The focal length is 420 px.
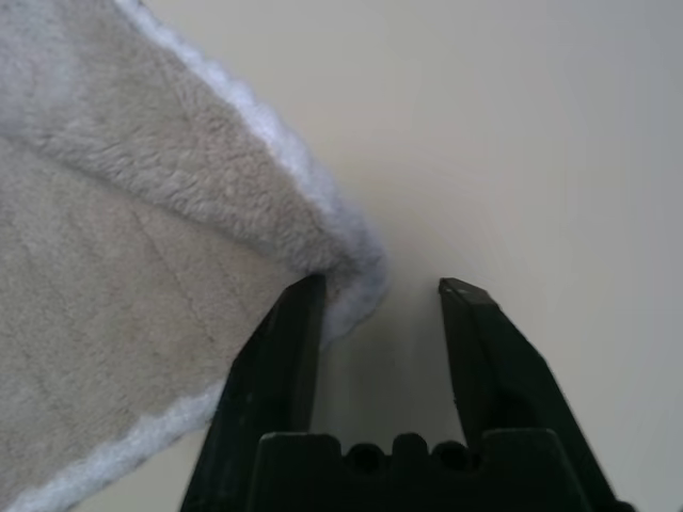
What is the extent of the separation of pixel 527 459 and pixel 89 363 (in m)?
0.105

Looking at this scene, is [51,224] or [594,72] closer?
[51,224]

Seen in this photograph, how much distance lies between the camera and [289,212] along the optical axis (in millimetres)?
115

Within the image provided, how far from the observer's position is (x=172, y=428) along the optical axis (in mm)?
115

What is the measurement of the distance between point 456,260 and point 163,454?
10.8 centimetres

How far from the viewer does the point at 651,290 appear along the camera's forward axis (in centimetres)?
17.5

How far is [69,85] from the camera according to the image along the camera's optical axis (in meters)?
0.109

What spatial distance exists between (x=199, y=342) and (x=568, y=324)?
13.5 cm

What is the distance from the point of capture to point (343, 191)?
0.132m

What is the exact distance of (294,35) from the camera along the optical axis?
131 mm

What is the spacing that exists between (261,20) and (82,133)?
6.3cm

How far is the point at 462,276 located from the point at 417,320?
0.023 m

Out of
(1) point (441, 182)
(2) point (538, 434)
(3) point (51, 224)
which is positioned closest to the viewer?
(2) point (538, 434)

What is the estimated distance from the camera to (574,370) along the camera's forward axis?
0.524 feet

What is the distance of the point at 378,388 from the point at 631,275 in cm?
12.0

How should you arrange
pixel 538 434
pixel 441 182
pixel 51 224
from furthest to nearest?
pixel 441 182
pixel 51 224
pixel 538 434

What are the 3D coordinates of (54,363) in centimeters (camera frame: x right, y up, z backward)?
(-7.2, -2.7, -10.7)

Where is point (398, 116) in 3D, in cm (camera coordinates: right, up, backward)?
(2.1, 4.8, -14.1)

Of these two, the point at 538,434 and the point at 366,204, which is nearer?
the point at 538,434

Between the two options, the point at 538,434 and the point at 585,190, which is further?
the point at 585,190

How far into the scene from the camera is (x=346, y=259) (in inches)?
4.87

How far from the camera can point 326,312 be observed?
0.426 feet

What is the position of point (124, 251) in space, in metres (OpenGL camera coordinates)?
(-0.056, 0.002, -0.111)
